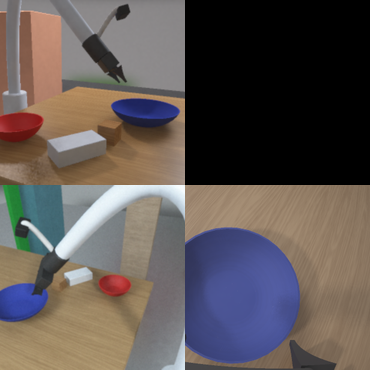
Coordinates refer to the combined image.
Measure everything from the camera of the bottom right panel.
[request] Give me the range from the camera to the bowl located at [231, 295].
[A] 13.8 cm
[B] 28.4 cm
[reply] B
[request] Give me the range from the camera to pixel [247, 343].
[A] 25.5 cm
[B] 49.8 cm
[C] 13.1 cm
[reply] A
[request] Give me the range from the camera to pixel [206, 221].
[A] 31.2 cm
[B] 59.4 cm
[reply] A
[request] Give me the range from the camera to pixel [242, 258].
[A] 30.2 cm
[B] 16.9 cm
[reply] A
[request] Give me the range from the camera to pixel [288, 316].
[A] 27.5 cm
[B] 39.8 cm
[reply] A
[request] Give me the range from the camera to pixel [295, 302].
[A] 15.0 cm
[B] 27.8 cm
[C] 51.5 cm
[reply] B
